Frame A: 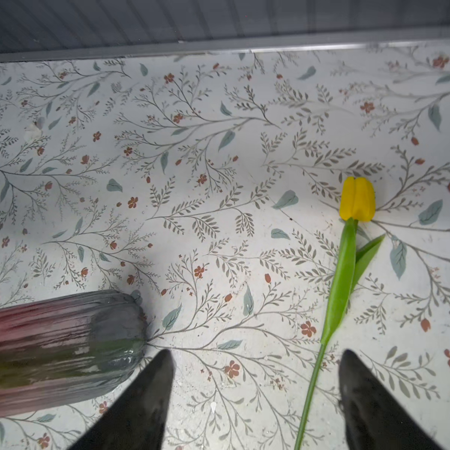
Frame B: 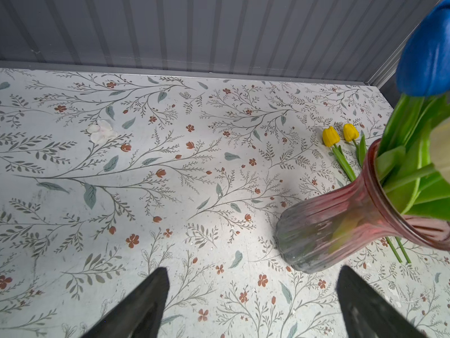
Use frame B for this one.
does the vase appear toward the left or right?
right
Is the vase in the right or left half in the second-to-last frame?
left
